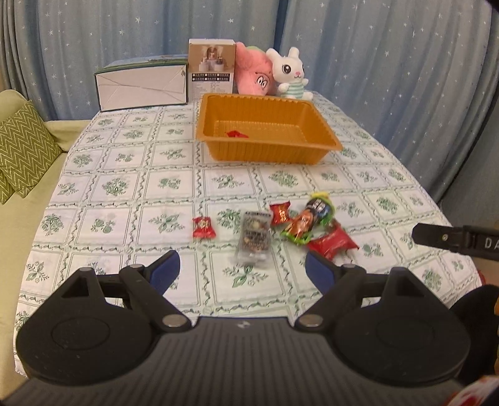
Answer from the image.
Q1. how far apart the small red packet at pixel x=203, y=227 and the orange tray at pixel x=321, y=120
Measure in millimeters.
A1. 350 millimeters.

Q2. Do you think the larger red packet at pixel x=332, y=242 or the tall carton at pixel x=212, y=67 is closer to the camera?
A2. The larger red packet.

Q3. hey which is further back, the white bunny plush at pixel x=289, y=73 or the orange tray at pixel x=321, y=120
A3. The white bunny plush.

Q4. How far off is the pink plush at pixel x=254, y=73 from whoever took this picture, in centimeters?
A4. 62.1 centimeters.

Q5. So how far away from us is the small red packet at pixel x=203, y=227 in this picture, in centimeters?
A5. 30.2 centimeters.

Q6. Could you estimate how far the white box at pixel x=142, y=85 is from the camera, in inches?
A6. 21.6 inches.

